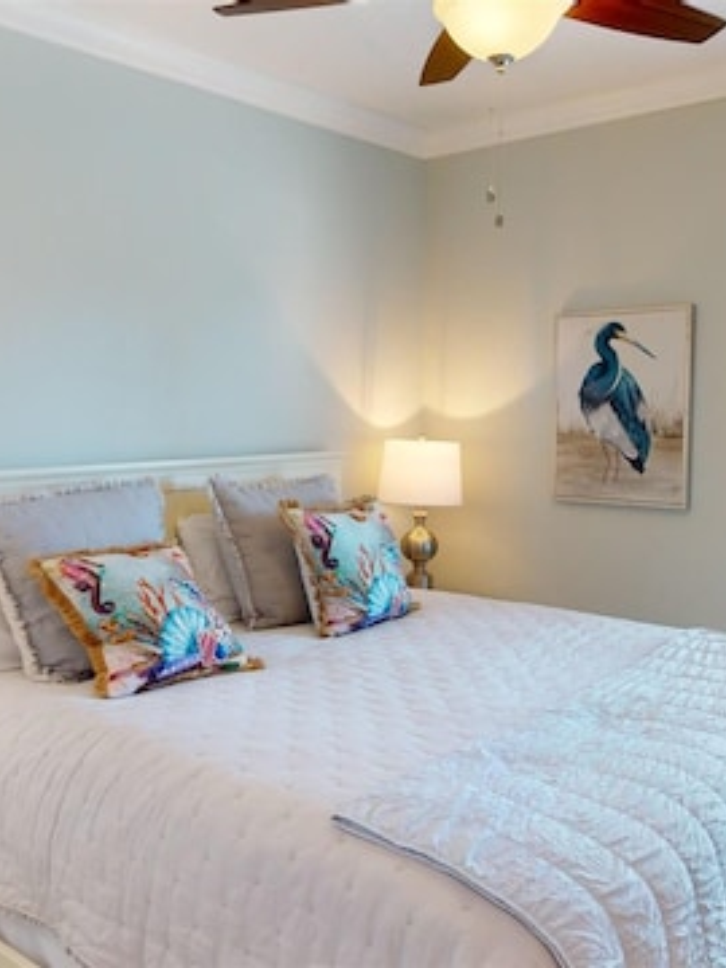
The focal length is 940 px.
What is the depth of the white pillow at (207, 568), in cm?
311.5
